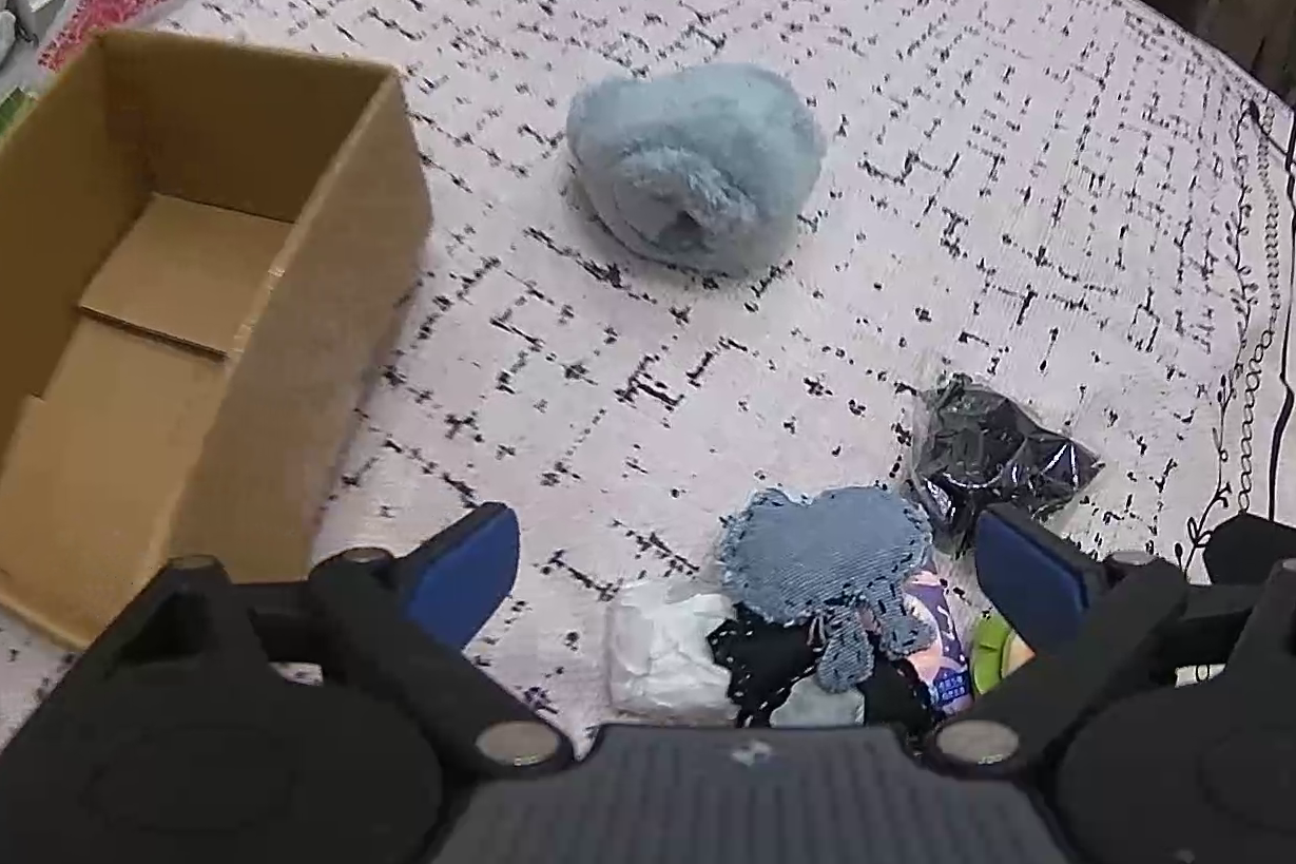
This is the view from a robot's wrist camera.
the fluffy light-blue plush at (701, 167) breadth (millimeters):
95
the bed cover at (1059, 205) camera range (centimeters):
39.3
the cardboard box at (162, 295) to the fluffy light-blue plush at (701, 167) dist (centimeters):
23.2
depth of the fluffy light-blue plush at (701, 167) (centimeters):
27.4
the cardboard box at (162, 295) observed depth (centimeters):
26.0
